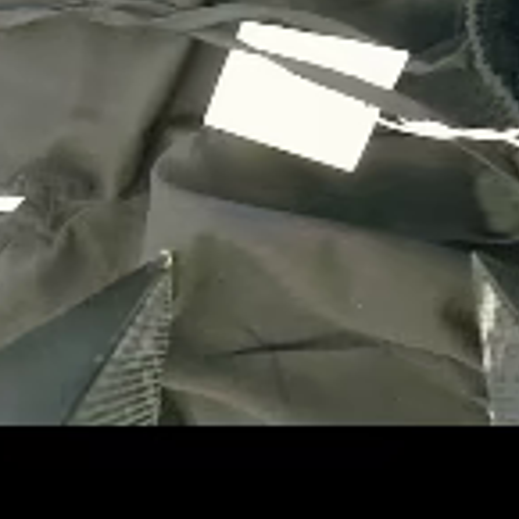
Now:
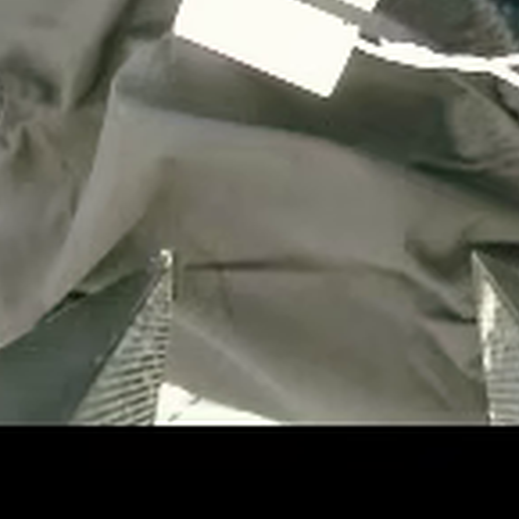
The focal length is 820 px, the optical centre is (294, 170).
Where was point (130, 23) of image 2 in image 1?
[170, 114]
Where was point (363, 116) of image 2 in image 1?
[399, 197]
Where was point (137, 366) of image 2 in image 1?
on the gripper
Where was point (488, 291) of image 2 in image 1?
on the gripper
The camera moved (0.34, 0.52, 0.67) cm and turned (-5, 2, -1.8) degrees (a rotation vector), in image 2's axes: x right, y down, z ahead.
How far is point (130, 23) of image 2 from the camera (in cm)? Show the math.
Match in image 1: (170, 114)
Lens distortion: small
With the camera's turn undone = (170, 114) rotated by (5, -2, 1.8) degrees = (142, 37)
Shift in y = 37 - 23 = 14 px
Pixels from centre = 37 - 170 = -133 px
Depth = (focal length * move down - pixels from centre * move ahead) / shift = (820 * 0.52 - (-133) * 0.67) / 14 = (426.4 - (-89.11)) / 14 = 515.51 / 14 = 36.8 cm
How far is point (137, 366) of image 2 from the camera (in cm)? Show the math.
Match in image 1: it moves with the camera, so can't triangulate
Estimated depth ~ 14.4 cm
